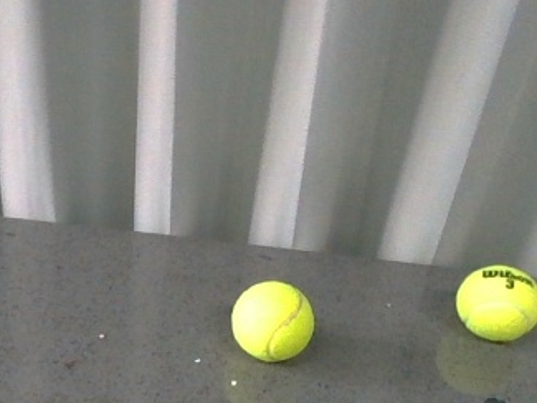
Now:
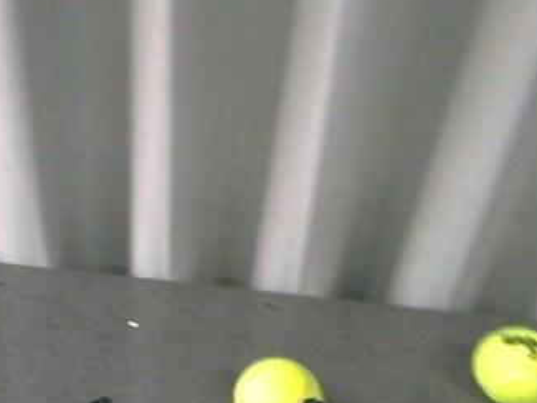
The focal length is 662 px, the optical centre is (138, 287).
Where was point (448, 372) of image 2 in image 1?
[433, 313]
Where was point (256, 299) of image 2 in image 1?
[253, 252]
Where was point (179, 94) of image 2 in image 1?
[183, 49]
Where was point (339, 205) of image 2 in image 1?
[331, 158]
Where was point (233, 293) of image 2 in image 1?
[231, 246]
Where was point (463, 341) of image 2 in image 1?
[447, 288]
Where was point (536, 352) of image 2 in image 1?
[513, 283]
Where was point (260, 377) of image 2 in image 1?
[256, 297]
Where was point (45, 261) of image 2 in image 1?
[53, 217]
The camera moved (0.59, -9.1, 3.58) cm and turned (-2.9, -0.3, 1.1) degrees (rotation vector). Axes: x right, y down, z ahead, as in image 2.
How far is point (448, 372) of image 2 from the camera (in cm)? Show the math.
Same point in image 1: (433, 313)
Lens distortion: small
Without the rotation = (433, 313) rotated by (2.9, 0.3, -1.1) degrees = (437, 274)
Shift in y = 274 - 372 = -98 px
Pixels from centre = 274 - 287 = -13 px
Depth = (focal length * move down - pixels from centre * move ahead) / shift = (662 * (-9.1) - (-13) * 3.58) / (-98) = (-6024.2 - (-46.54)) / (-98) = -5977.66 / (-98) = 61.0 cm
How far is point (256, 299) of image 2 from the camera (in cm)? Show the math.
Same point in image 1: (253, 252)
Lens distortion: small
Without the rotation = (253, 252) rotated by (2.9, 0.3, -1.1) degrees = (256, 216)
Shift in y = 216 - 299 = -83 px
Pixels from centre = 216 - 287 = -71 px
Depth = (focal length * move down - pixels from centre * move ahead) / shift = (662 * (-9.1) - (-71) * 3.58) / (-83) = (-6024.2 - (-254.18)) / (-83) = -5770.02 / (-83) = 69.5 cm
